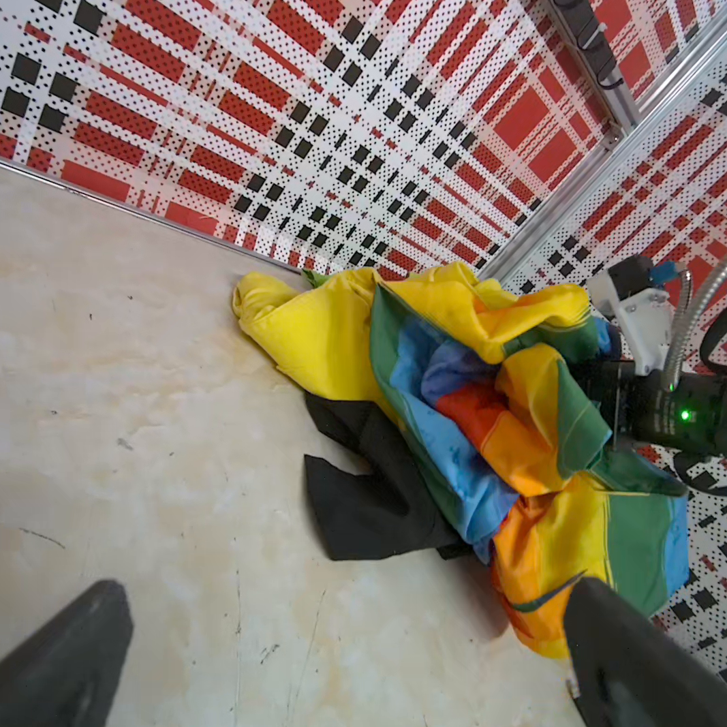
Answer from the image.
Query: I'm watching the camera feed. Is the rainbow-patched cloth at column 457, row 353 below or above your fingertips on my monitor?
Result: Above
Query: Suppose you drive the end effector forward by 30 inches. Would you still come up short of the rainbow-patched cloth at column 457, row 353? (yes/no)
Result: No
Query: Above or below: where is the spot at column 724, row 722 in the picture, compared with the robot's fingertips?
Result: Below
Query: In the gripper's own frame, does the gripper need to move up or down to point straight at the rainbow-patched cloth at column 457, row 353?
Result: Down
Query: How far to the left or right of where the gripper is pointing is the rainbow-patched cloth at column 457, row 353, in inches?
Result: Right by 4.1 inches
